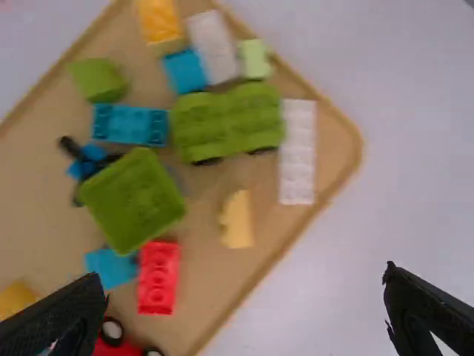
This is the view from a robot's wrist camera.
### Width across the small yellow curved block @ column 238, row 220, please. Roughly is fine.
Edge to edge, the small yellow curved block @ column 238, row 220 spans 27 mm.

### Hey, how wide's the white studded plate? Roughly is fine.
Edge to edge, the white studded plate spans 34 mm.

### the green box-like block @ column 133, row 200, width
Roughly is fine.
Side to side, the width of the green box-like block @ column 133, row 200 is about 67 mm.

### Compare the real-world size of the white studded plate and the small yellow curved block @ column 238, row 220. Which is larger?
Of the two objects, the white studded plate and the small yellow curved block @ column 238, row 220, the larger is the white studded plate.

